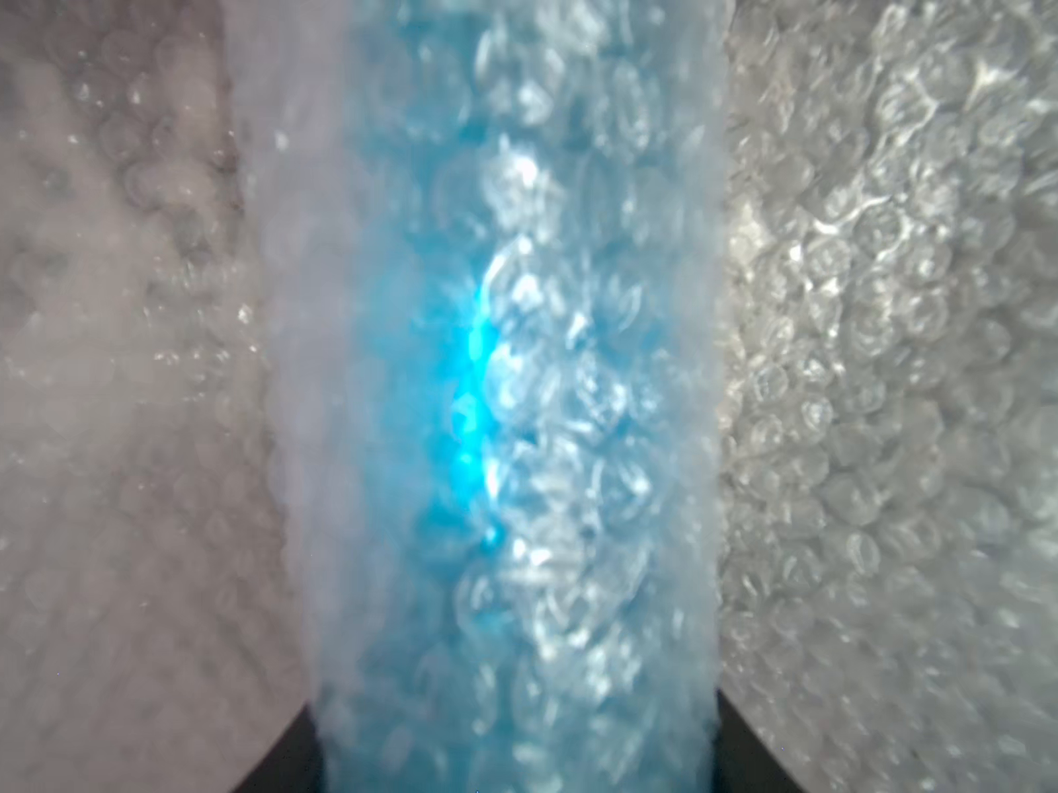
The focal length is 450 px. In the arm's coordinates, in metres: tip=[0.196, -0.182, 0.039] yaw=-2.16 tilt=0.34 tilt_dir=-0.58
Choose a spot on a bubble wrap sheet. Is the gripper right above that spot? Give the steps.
Bubble wrap sheet: pixel (98, 665)
Going straight down, the gripper lands at: (519, 572)
Offset right in the image ~ -0.122 m
Offset up in the image ~ -0.026 m
Image right, in the arm's axes = (cos(yaw), sin(yaw)) = (cos(-2.16), sin(-2.16)) = (-0.556, -0.831)
Image up, in the arm's axes = (-sin(yaw), cos(yaw)) = (0.831, -0.556)
Move = offset right * image right + offset up * image up = -0.122 * (-0.556, -0.831) + (-0.026) * (0.831, -0.556) = (0.046, 0.116) m
Goal = tip + move = (0.196, -0.182) + (0.046, 0.116) = (0.242, -0.066) m
Length of the move = sqrt(0.046**2 + 0.116**2) = 0.125 m
Lined up (within 0.02 m)? 0.125 >= 0.02, so no
